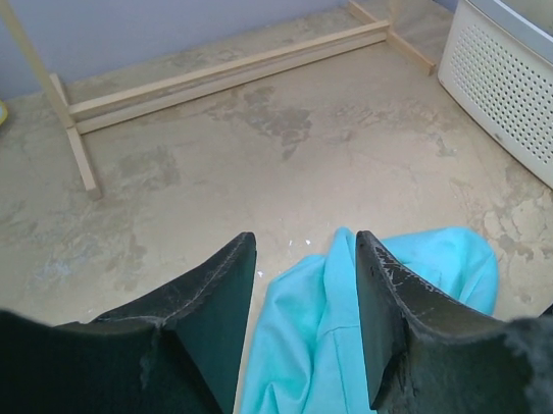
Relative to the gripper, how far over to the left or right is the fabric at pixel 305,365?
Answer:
12 mm to the left
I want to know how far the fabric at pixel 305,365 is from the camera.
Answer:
373 mm
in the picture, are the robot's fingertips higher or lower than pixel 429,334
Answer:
higher
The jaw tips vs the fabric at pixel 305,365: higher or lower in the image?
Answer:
higher
